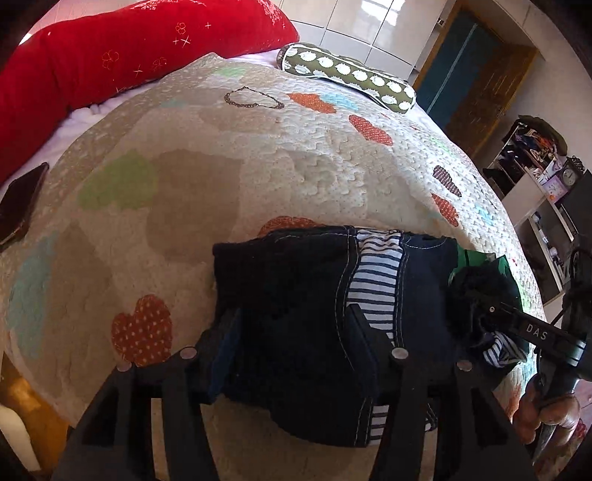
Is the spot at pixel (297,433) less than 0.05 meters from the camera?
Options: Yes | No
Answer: No
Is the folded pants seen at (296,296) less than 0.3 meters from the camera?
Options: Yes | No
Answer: Yes
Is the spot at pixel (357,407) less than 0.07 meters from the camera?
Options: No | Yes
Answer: No
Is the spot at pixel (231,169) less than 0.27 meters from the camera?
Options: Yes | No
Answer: Yes
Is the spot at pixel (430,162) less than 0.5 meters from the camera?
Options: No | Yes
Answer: Yes
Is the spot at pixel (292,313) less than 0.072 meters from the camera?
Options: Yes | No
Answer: No
